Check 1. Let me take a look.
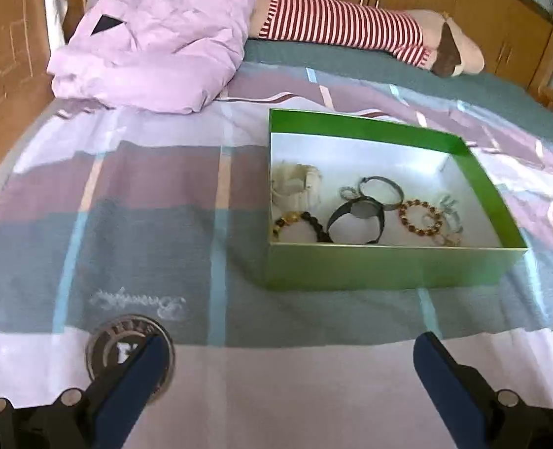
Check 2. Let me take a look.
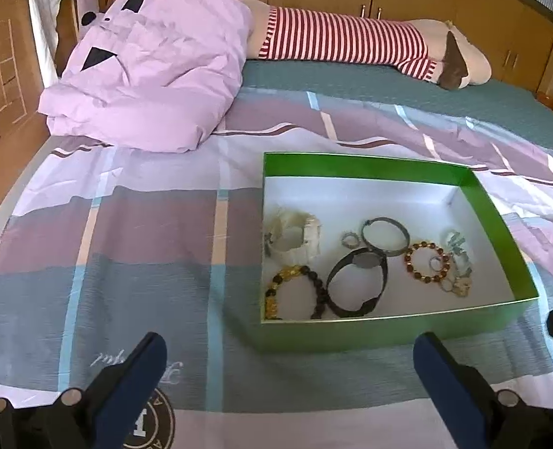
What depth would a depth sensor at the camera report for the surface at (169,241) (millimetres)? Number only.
340

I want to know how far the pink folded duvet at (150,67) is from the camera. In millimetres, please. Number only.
447

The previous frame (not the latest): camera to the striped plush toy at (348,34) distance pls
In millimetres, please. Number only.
802

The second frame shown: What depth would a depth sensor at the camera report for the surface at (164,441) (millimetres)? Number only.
192

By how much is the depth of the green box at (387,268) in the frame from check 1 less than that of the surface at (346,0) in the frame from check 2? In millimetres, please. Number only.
630

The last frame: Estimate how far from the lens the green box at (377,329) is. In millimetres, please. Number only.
219

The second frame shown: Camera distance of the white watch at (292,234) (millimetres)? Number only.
326

